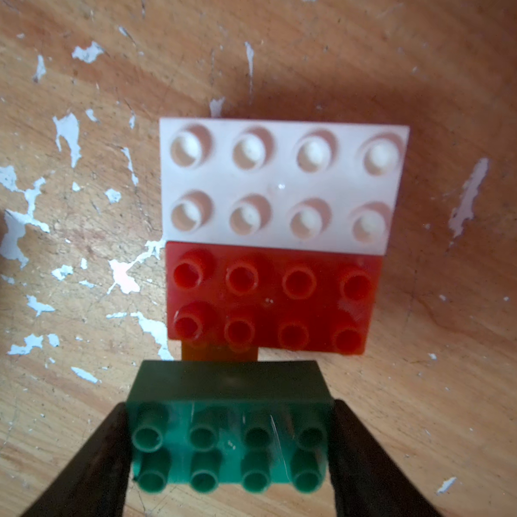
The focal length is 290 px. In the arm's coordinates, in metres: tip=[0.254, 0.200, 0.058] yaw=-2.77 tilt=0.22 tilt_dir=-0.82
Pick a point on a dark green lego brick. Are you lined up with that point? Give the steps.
Dark green lego brick: pixel (224, 422)
Where the gripper would land: (233, 418)
Offset right in the picture ≈ -0.002 m
Offset up in the picture ≈ 0.006 m
Picture right, in the arm's axes = (cos(yaw), sin(yaw)) = (cos(-2.77), sin(-2.77)) = (-0.932, -0.363)
Picture up, in the arm's axes = (-sin(yaw), cos(yaw)) = (0.363, -0.932)
Move = offset right × picture right + offset up × picture up = -0.002 × (-0.932, -0.363) + 0.006 × (0.363, -0.932) = (0.004, -0.005) m
Goal = tip + move = (0.254, 0.200) + (0.004, -0.005) = (0.258, 0.195) m
Length of the move = √(0.004² + (-0.005)²) = 0.006 m
Lined up (within 0.02 m)? 0.006 < 0.02, so yes
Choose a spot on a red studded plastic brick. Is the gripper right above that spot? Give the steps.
Red studded plastic brick: pixel (247, 297)
Where the gripper would land: (233, 418)
Offset right in the picture ≈ 0.003 m
Offset up in the picture ≈ 0.038 m
Picture right, in the arm's axes = (cos(yaw), sin(yaw)) = (cos(-2.77), sin(-2.77)) = (-0.932, -0.363)
Picture up, in the arm's axes = (-sin(yaw), cos(yaw)) = (0.363, -0.932)
Move = offset right × picture right + offset up × picture up = 0.003 × (-0.932, -0.363) + 0.038 × (0.363, -0.932) = (0.011, -0.037) m
Goal = tip + move = (0.254, 0.200) + (0.011, -0.037) = (0.265, 0.163) m
Length of the move = √(0.011² + (-0.037)²) = 0.039 m
Lined up (within 0.02 m)? 0.039 ≥ 0.02, so no
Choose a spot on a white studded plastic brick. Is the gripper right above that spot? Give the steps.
White studded plastic brick: pixel (290, 185)
Where the gripper would land: (233, 418)
Offset right in the picture ≈ 0.015 m
Offset up in the picture ≈ 0.069 m
Picture right, in the arm's axes = (cos(yaw), sin(yaw)) = (cos(-2.77), sin(-2.77)) = (-0.932, -0.363)
Picture up, in the arm's axes = (-sin(yaw), cos(yaw)) = (0.363, -0.932)
Move = offset right × picture right + offset up × picture up = 0.015 × (-0.932, -0.363) + 0.069 × (0.363, -0.932) = (0.011, -0.070) m
Goal = tip + move = (0.254, 0.200) + (0.011, -0.070) = (0.265, 0.130) m
Length of the move = √(0.011² + (-0.070)²) = 0.071 m
Lined up (within 0.02 m)? 0.071 ≥ 0.02, so no
